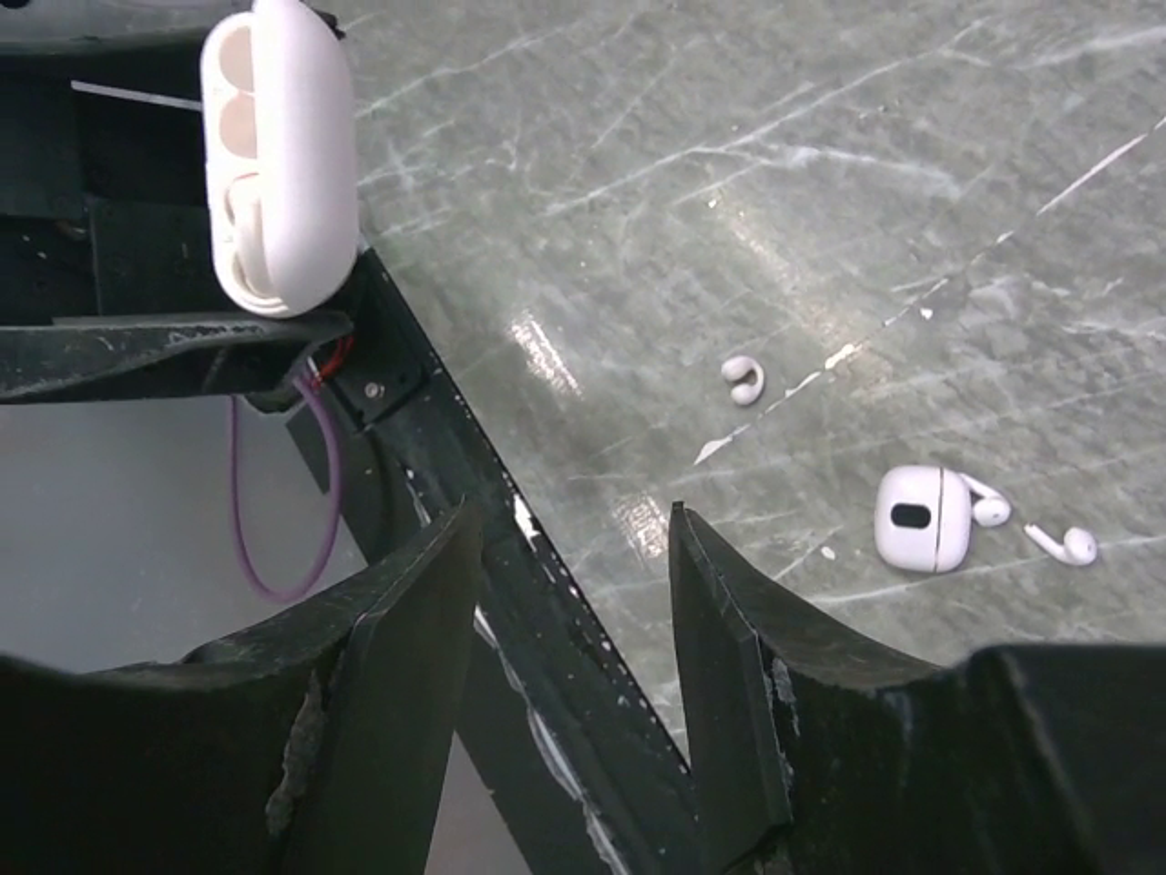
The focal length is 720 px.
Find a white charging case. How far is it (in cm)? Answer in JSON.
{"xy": [274, 68], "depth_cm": 14.3}
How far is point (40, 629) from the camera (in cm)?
58.5
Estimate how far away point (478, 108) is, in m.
0.51
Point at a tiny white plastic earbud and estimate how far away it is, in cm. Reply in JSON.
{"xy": [742, 369], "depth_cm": 41.5}
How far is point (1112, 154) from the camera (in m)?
0.37
